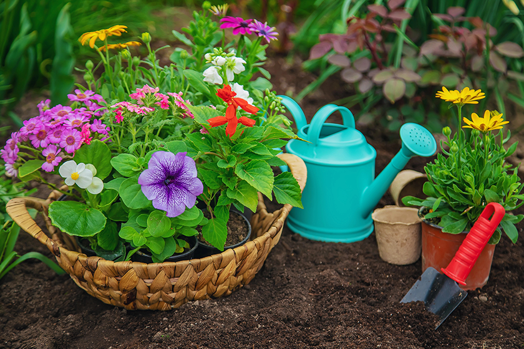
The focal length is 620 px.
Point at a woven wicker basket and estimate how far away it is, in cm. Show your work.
Location: (161, 276)
Edge pixels: (58, 263), (268, 253)
Span in pixels = √((268 - 58)² + (263 - 253)²) = 210 px
True span ≈ 27.4 cm
Distance from the camera = focal length · true span / span in pixels = 620 · 27.4 / 210 = 80.9 cm
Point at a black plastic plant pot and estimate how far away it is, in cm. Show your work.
Location: (174, 258)
Edge pixels: (131, 260), (198, 247)
Span in pixels = √((198 - 131)² + (260 - 247)²) = 68 px
True span ≈ 8.9 cm
Distance from the camera = focal length · true span / span in pixels = 620 · 8.9 / 68 = 81.1 cm
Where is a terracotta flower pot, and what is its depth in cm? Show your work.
Location: (447, 250)
Edge pixels: (422, 234), (488, 277)
Span in pixels = √((488 - 422)² + (277 - 234)²) = 79 px
True span ≈ 11.4 cm
Distance from the camera = focal length · true span / span in pixels = 620 · 11.4 / 79 = 89.5 cm
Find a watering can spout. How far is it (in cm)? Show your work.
Location: (398, 162)
Edge pixels: (360, 212), (425, 129)
Span in pixels = √((425 - 360)² + (212 - 129)²) = 105 px
True span ≈ 16.0 cm
Distance from the camera = focal length · true span / span in pixels = 620 · 16.0 / 105 = 94.5 cm
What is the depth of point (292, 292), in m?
0.887
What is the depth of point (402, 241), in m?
0.952
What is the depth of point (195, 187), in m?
0.759
